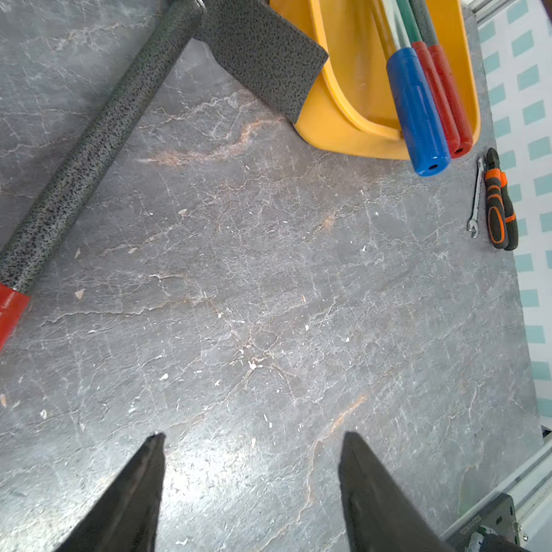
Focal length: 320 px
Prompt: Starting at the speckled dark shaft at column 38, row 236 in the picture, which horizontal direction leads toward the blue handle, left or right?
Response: Right

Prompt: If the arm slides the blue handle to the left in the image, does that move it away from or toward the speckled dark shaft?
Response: Toward

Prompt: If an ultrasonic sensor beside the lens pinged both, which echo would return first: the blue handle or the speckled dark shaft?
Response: The speckled dark shaft

